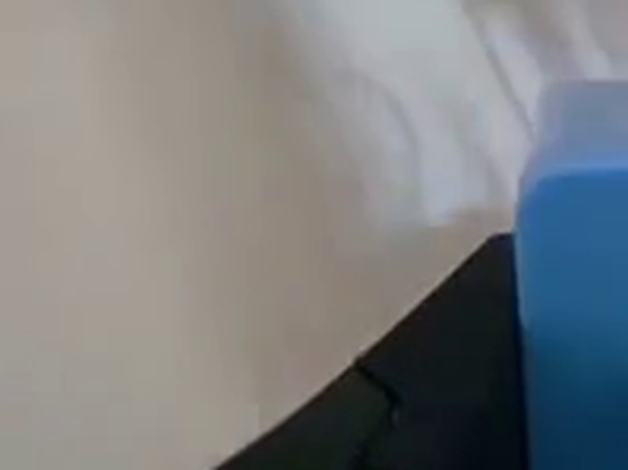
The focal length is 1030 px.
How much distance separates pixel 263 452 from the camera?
0.221ft

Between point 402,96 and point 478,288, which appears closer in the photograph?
point 478,288

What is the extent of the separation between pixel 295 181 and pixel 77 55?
6.4 cm

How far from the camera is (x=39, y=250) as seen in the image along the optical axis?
0.924 feet

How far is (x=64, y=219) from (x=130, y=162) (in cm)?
2.1

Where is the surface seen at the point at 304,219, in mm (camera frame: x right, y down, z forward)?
(-1, -4, 276)

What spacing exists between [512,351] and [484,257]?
0.022 m

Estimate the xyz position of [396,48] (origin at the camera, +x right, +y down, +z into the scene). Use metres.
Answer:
(0.022, -0.050, 0.276)

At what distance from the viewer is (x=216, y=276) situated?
0.277 metres

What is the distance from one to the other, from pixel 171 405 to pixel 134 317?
0.024 m

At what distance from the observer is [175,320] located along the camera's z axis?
0.911ft

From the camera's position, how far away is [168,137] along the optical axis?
280 millimetres

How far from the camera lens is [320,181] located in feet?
0.905

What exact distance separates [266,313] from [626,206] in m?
0.199

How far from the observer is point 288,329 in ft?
0.902

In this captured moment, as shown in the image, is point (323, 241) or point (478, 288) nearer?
point (478, 288)

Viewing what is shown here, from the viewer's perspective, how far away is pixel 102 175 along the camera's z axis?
281 mm

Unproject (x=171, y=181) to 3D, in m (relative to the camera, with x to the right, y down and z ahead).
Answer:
(-0.034, -0.014, 0.279)

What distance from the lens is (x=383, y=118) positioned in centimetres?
27.5

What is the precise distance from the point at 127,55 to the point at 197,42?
0.017 meters
